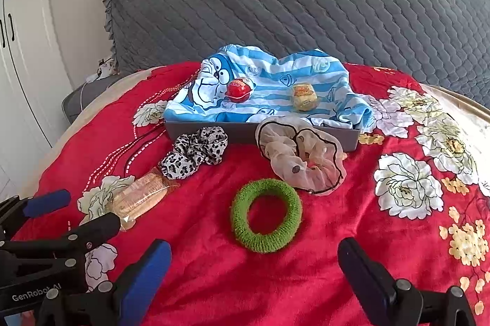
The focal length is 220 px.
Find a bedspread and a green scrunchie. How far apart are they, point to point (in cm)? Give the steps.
Bedspread: at (233, 318), depth: about 14.6 cm
Green scrunchie: at (272, 242), depth: about 19.0 cm
Offset across the image: about 6.3 cm
Depth offset = 19.0 - 14.6 = 4.4 cm
Distance = sqrt(offset across the image^2 + depth offset^2) = sqrt(6.3^2 + 4.4^2) = 7.7 cm
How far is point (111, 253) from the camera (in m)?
0.196
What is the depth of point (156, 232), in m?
0.223
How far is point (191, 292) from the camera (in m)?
0.168
